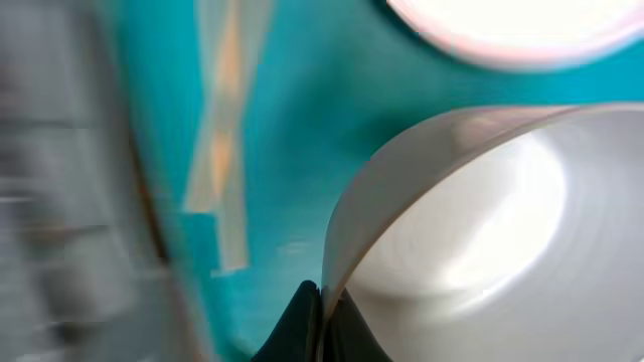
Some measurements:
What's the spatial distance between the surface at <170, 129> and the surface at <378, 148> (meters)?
0.117
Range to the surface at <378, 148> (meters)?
0.185
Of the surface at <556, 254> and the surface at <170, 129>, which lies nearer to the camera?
surface at <556, 254>
